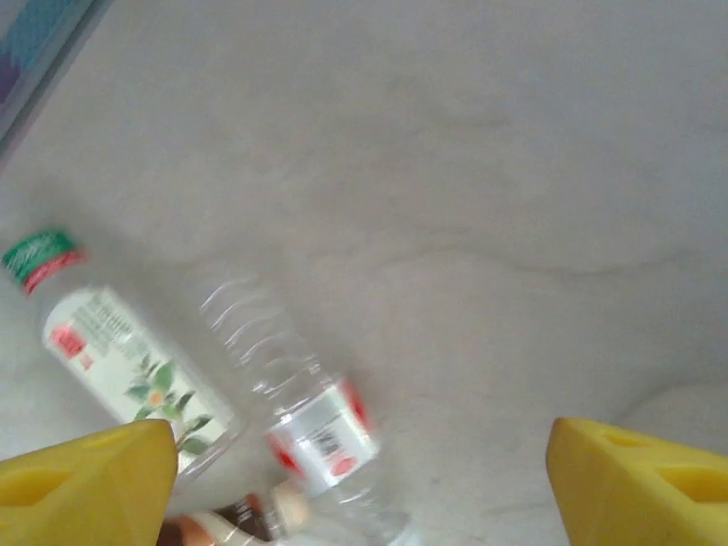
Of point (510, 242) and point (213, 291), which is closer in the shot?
point (213, 291)

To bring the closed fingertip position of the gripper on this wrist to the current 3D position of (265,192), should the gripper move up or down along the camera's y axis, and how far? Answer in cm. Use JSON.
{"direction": "up", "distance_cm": 9.7}

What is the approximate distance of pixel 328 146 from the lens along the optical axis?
350 mm

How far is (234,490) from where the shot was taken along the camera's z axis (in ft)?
1.001

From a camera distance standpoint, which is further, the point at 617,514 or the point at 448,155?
the point at 448,155

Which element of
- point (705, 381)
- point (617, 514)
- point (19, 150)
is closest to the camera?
point (617, 514)

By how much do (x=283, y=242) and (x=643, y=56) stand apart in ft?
1.213

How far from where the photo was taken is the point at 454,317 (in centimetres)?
34.5

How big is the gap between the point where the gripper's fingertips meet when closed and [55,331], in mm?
235

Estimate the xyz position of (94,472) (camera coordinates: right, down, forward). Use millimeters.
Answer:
(-40, 30, 68)

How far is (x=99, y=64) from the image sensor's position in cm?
33.2

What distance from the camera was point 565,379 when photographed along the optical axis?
351 millimetres

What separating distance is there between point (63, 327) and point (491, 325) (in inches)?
11.39

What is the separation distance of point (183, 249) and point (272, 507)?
0.186 meters

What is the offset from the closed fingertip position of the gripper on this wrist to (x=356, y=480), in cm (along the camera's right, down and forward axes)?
(-0.1, 11.2, 22.4)

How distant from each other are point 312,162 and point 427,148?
0.094m

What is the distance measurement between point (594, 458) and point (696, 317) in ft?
1.276

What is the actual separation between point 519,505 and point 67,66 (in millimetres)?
467

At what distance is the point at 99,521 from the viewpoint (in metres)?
0.067

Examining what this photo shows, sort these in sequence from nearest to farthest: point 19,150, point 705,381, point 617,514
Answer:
1. point 617,514
2. point 19,150
3. point 705,381

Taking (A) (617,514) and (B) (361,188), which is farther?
(B) (361,188)

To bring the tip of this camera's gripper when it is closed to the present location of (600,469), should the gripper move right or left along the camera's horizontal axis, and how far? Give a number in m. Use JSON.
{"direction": "right", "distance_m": 0.040}

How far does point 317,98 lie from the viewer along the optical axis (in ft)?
1.162

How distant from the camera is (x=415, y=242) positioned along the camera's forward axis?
35.0 cm

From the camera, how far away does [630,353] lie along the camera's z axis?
1.189ft

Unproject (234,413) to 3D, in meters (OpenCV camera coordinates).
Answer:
(-0.086, 0.098, 0.313)

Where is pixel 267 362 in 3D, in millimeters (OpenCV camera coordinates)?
(-64, 63, 322)
